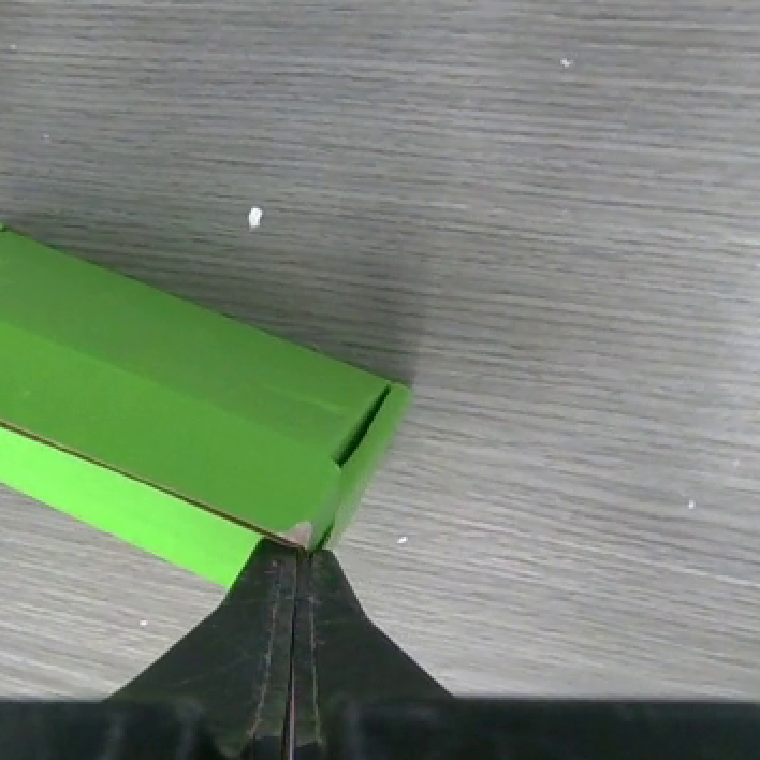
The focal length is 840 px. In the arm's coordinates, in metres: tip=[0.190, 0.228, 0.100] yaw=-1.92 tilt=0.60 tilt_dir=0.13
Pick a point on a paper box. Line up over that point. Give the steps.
Paper box: at (190, 432)
Going straight down, the gripper lands at: (395, 425)
Error right in the picture ≈ -0.019 m
Error up in the picture ≈ 0.023 m
Picture right, in the arm's axes = (cos(yaw), sin(yaw)) = (cos(-1.92), sin(-1.92)) = (-0.342, -0.940)
Picture up, in the arm's axes = (-sin(yaw), cos(yaw)) = (0.940, -0.342)
Move = error right × picture right + error up × picture up = -0.019 × (-0.342, -0.940) + 0.023 × (0.940, -0.342) = (0.028, 0.010) m
Goal = tip + move = (0.190, 0.228) + (0.028, 0.010) = (0.218, 0.238) m
Length of the move = √(0.028² + 0.010²) = 0.030 m
Lined up before moving (within 0.02 m)? 0.030 ≥ 0.02, so no
